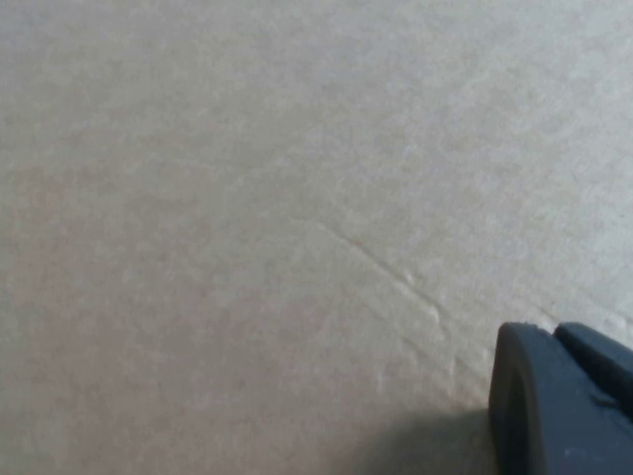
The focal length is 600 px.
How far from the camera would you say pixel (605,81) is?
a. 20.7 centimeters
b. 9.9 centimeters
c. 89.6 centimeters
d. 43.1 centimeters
a. 20.7 centimeters
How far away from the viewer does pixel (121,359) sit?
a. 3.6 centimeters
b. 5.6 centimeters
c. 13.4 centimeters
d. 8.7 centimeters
c. 13.4 centimeters
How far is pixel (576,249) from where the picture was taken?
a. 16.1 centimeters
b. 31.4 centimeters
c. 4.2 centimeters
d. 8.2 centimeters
a. 16.1 centimeters
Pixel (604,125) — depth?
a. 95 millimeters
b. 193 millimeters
b. 193 millimeters
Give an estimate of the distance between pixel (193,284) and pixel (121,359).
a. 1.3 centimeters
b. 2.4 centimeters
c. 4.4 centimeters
b. 2.4 centimeters
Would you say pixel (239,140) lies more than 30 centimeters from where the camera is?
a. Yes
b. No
b. No
